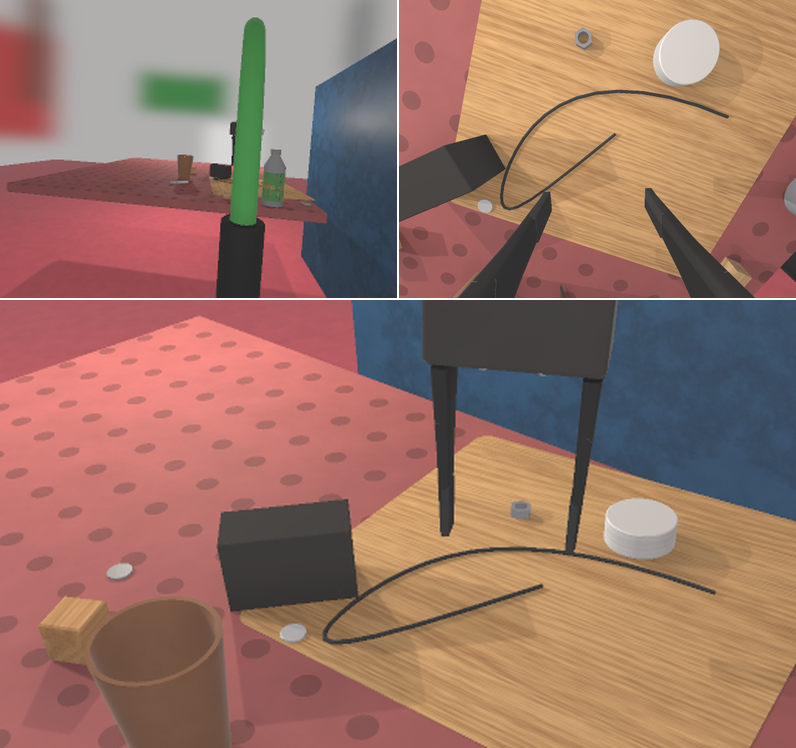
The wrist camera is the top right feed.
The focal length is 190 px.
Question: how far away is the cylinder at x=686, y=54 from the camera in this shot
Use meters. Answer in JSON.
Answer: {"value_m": 0.170}

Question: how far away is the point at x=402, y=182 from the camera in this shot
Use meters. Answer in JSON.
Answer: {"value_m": 0.166}

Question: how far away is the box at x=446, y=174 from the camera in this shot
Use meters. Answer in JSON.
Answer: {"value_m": 0.163}

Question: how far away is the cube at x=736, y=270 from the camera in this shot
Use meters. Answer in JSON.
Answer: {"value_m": 0.227}

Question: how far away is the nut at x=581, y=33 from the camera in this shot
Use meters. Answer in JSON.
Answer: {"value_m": 0.183}

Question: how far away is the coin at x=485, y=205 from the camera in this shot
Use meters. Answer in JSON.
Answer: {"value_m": 0.235}

